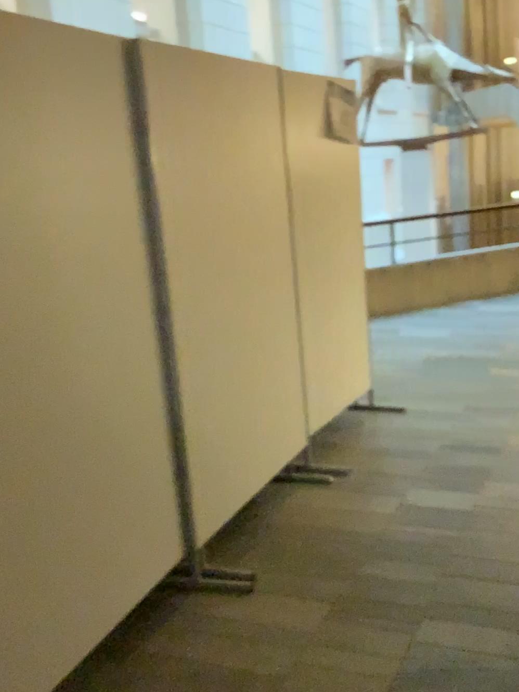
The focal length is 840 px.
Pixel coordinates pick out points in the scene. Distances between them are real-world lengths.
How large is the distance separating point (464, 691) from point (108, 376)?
1.38 m

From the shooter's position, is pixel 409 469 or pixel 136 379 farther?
pixel 409 469

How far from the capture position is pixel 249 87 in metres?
3.60

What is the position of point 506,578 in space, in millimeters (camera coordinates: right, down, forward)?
(866, 816, 2959)

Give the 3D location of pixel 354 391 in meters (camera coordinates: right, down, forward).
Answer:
(0.56, 0.27, 4.93)

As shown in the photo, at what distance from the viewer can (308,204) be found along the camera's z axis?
4.29 metres

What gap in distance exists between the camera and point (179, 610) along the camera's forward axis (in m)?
2.92

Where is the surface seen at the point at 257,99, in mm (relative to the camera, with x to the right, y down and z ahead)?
(-10, -1080, 3681)

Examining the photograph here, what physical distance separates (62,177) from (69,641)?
1329 millimetres

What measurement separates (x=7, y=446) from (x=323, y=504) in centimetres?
192

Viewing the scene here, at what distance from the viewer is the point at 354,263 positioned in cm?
489

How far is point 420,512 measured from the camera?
11.8 feet

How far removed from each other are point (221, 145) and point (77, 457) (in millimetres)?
1484

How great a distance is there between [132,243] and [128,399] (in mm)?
511

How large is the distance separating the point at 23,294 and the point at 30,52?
65 cm

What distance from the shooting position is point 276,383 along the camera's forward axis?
3.88 metres

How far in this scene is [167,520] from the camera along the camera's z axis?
2.99m

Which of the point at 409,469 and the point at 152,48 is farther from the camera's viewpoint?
the point at 409,469

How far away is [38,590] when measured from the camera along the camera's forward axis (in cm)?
226

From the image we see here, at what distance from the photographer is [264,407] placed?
375 cm
